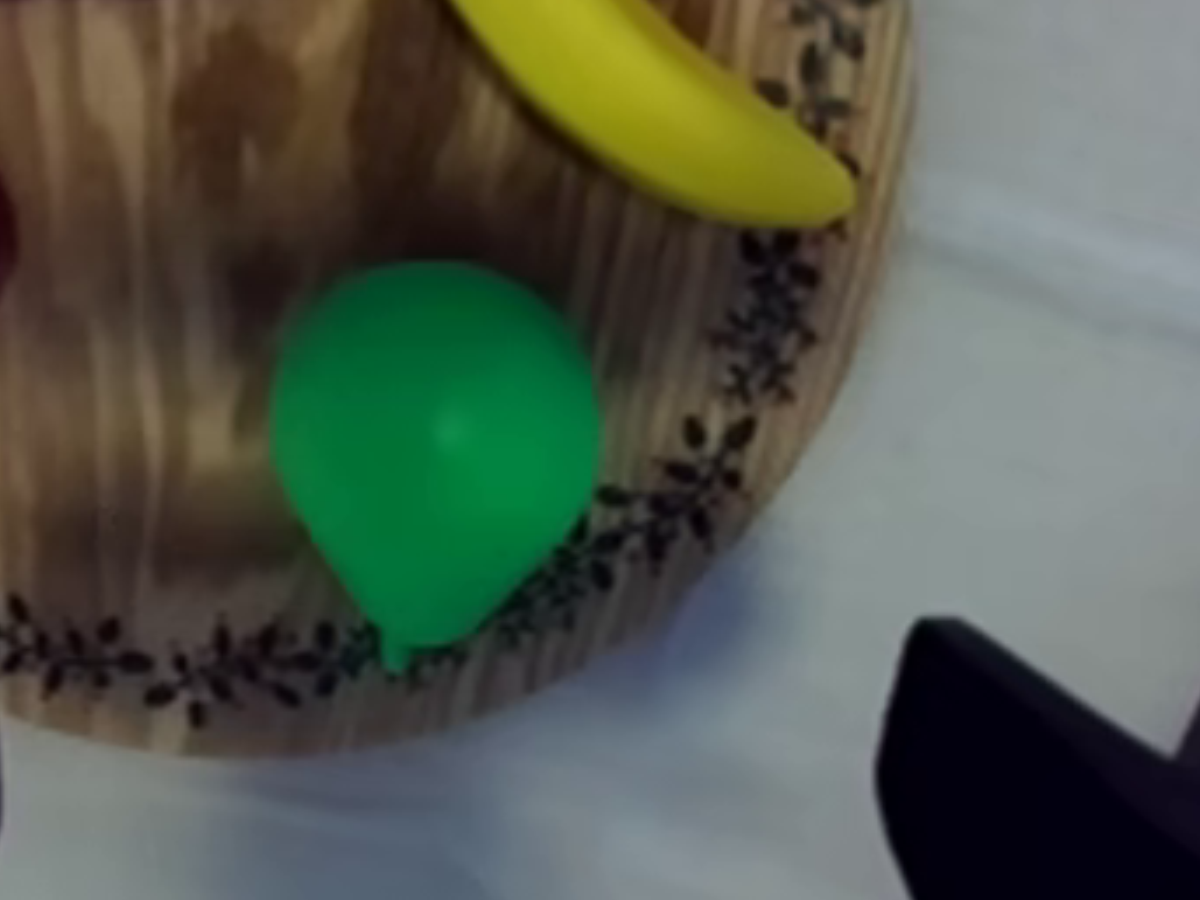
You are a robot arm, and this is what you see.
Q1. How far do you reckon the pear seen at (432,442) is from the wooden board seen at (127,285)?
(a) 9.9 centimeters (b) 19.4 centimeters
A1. a

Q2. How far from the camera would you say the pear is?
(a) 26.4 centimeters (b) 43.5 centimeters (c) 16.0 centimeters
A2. a

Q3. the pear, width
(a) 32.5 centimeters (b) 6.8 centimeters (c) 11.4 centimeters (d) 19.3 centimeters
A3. b

